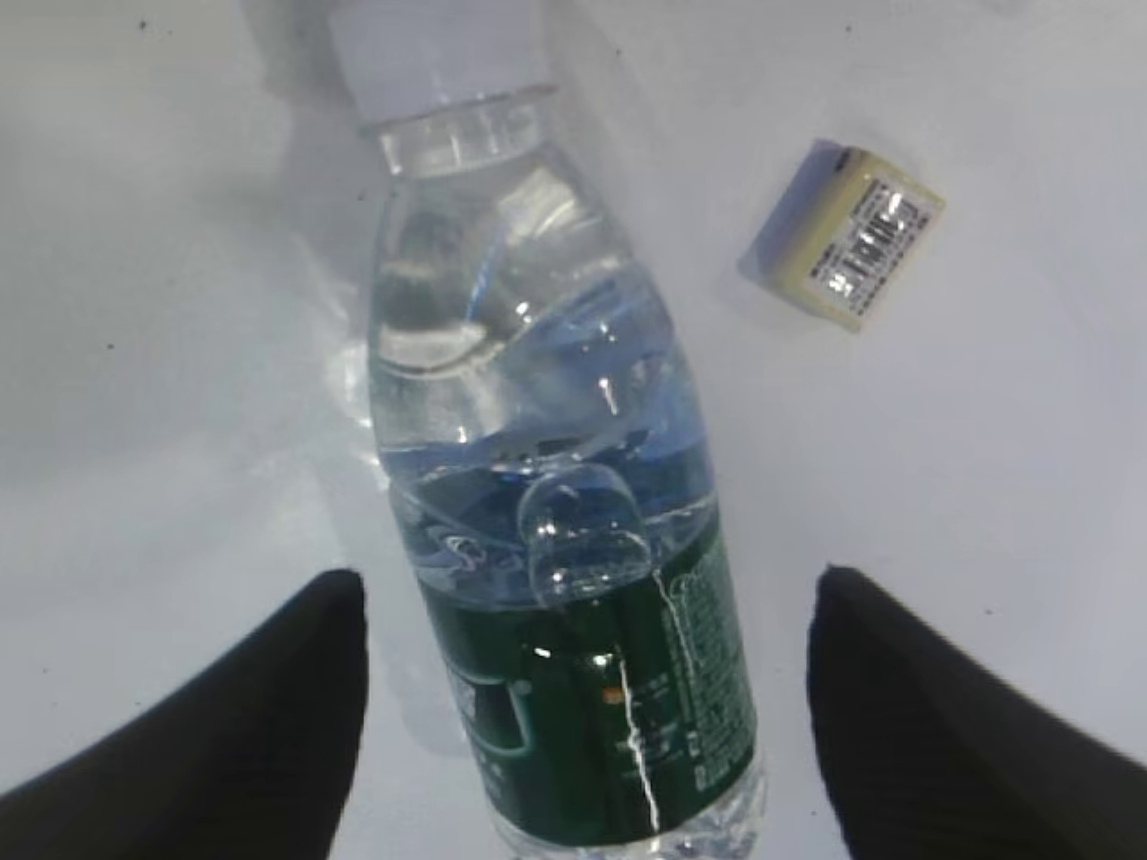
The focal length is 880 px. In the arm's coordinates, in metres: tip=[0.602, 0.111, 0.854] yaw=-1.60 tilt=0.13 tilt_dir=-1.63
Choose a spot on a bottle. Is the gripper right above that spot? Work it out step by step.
Bottle: at (540, 429)
Going straight down, the gripper lands at: (571, 541)
Gap right in the image ≈ -0.005 m
Gap up in the image ≈ 0.019 m
Image right, in the arm's axes = (cos(yaw), sin(yaw)) = (cos(-1.60), sin(-1.60)) = (-0.029, -1.000)
Image up, in the arm's axes = (-sin(yaw), cos(yaw)) = (1.000, -0.029)
Move = gap right * image right + gap up * image up = -0.005 * (-0.029, -1.000) + 0.019 * (1.000, -0.029) = (0.019, 0.004) m
New position = tip + move = (0.602, 0.111) + (0.019, 0.004) = (0.621, 0.115) m
Length of the move = sqrt(0.019^2 + 0.004^2) = 0.019 m
Lined up (within 0.02 m)? 0.019 < 0.02, so yes
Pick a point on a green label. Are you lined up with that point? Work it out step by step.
Green label: at (606, 706)
Going straight down, the gripper lands at: (571, 541)
Gap right in the image ≈ 0.006 m
Gap up in the image ≈ -0.032 m
Image right, in the arm's axes = (cos(yaw), sin(yaw)) = (cos(-1.60), sin(-1.60)) = (-0.029, -1.000)
Image up, in the arm's axes = (-sin(yaw), cos(yaw)) = (1.000, -0.029)
Move = gap right * image right + gap up * image up = 0.006 * (-0.029, -1.000) + (-0.032) * (1.000, -0.029) = (-0.032, -0.005) m
New position = tip + move = (0.602, 0.111) + (-0.032, -0.005) = (0.570, 0.106) m
Length of the move = sqrt((-0.032)^2 + (-0.005)^2) = 0.032 m
Lined up (within 0.02 m)? 0.032 >= 0.02, so no
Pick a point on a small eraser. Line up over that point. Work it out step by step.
Small eraser: at (873, 214)
Going straight down, the gripper lands at: (571, 541)
Gap right in the image ≈ 0.066 m
Gap up in the image ≈ 0.044 m
Image right, in the arm's axes = (cos(yaw), sin(yaw)) = (cos(-1.60), sin(-1.60)) = (-0.029, -1.000)
Image up, in the arm's axes = (-sin(yaw), cos(yaw)) = (1.000, -0.029)
Move = gap right * image right + gap up * image up = 0.066 * (-0.029, -1.000) + 0.044 * (1.000, -0.029) = (0.042, -0.067) m
New position = tip + move = (0.602, 0.111) + (0.042, -0.067) = (0.644, 0.044) m
Length of the move = sqrt(0.042^2 + (-0.067)^2) = 0.079 m
Already lined up (within 0.02 m)? 0.079 >= 0.02, so no
